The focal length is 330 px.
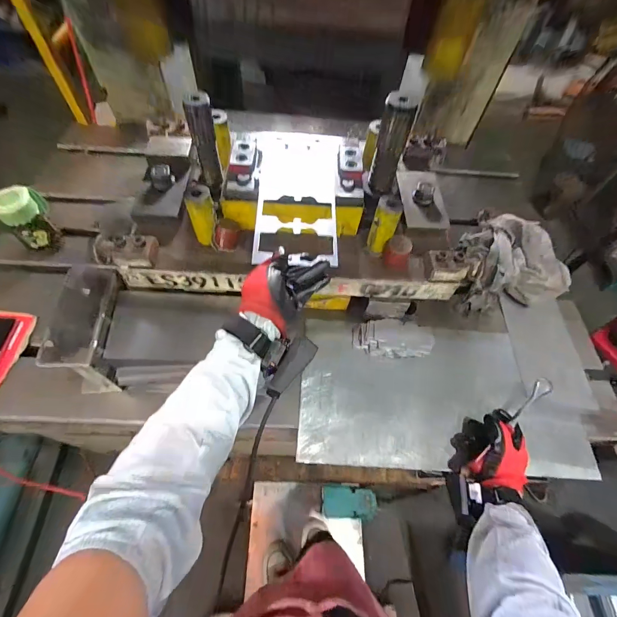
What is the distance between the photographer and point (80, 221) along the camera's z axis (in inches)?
30.65

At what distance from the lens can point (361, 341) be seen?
2.078 feet

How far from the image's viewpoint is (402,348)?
621 millimetres

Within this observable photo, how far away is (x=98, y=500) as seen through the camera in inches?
9.81

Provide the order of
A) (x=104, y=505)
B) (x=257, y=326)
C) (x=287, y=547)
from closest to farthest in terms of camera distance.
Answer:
(x=104, y=505), (x=257, y=326), (x=287, y=547)

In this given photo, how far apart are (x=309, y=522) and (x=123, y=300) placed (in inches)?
40.28

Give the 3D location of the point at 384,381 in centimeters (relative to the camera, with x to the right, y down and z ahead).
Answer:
(13.9, 13.4, 61.4)

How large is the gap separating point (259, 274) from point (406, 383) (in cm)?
36.6

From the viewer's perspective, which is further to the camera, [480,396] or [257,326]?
[480,396]

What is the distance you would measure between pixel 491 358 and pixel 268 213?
19.65 inches

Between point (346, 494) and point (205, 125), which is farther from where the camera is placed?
point (346, 494)

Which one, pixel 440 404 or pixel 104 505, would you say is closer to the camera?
pixel 104 505

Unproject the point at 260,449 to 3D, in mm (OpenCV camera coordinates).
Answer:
(-176, 513, 1222)

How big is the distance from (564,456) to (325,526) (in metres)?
0.856

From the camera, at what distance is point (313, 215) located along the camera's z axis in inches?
20.21

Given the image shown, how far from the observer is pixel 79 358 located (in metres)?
0.476

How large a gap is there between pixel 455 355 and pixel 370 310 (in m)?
0.192

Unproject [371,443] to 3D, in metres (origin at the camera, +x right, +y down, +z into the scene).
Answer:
(0.105, 0.225, 0.558)

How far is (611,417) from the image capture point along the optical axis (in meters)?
0.607

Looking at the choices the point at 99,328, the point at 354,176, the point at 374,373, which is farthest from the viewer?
the point at 374,373

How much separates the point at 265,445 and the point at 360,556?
477 millimetres

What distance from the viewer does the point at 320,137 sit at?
2.004 ft

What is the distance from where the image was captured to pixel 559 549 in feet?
4.583
